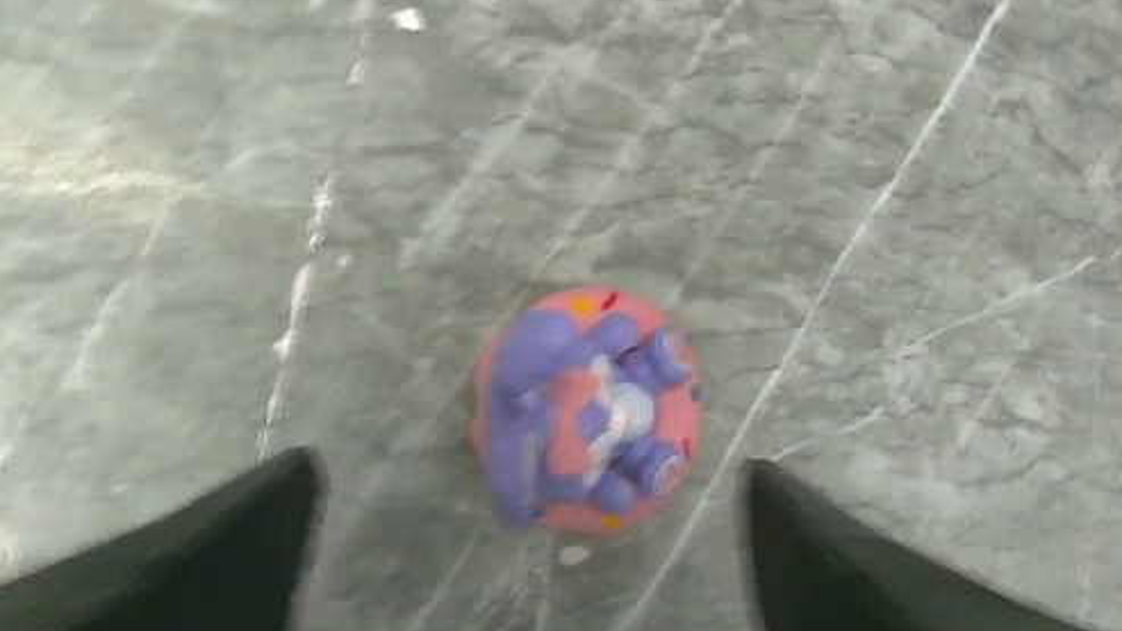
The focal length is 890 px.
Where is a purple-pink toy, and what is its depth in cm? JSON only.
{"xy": [588, 411], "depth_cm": 18.7}
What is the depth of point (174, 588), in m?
0.097
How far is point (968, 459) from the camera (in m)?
0.291
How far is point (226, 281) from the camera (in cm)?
20.4
